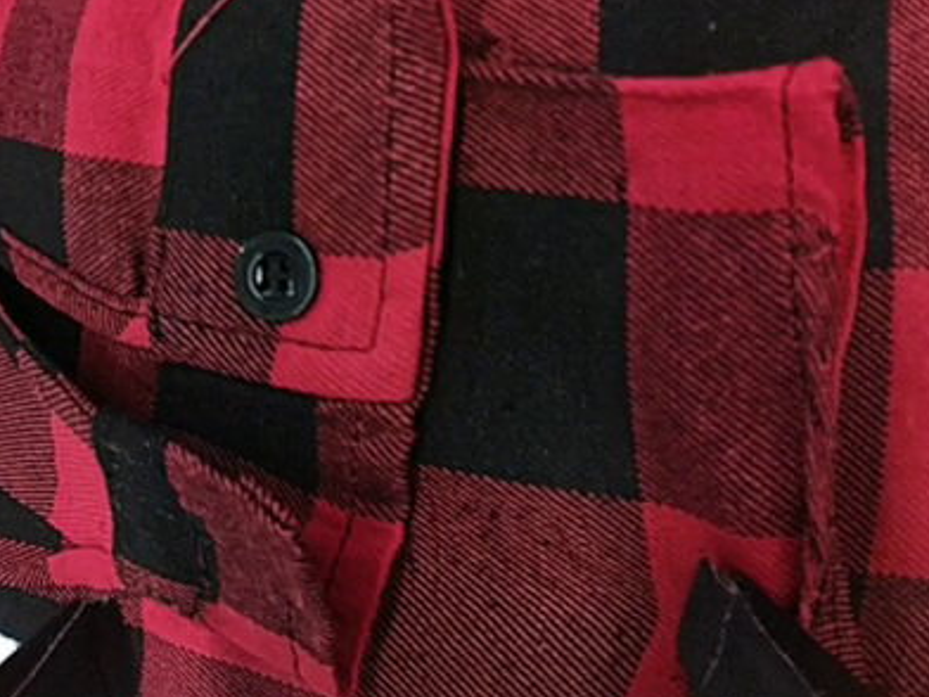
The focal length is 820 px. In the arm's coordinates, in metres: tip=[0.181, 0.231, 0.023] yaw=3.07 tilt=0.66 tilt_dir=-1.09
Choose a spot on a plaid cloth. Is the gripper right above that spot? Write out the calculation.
Plaid cloth: pixel (660, 22)
Going straight down, the gripper lands at: (427, 622)
Error right in the image ≈ 0.033 m
Error up in the image ≈ 0.078 m
Image right, in the arm's axes = (cos(yaw), sin(yaw)) = (cos(3.07), sin(3.07)) = (-0.997, 0.072)
Image up, in the arm's axes = (-sin(yaw), cos(yaw)) = (-0.072, -0.997)
Move = error right · image right + error up · image up = 0.033 · (-0.997, 0.072) + 0.078 · (-0.072, -0.997) = (-0.039, -0.075) m
Goal = tip + move = (0.181, 0.231) + (-0.039, -0.075) = (0.142, 0.156) m
Distance to move = √((-0.039)² + (-0.075)²) = 0.085 m
Lined up (within 0.02 m)? 0.085 ≥ 0.02, so no
